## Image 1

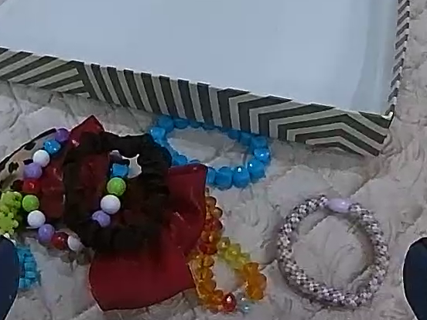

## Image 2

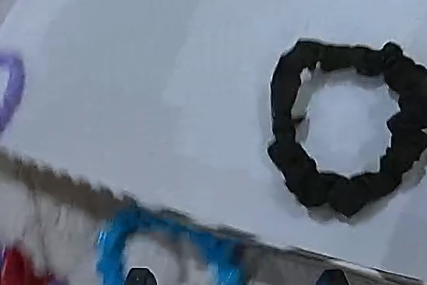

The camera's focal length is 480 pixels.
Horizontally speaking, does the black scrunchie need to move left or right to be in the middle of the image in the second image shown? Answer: left
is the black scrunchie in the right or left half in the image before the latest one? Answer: left
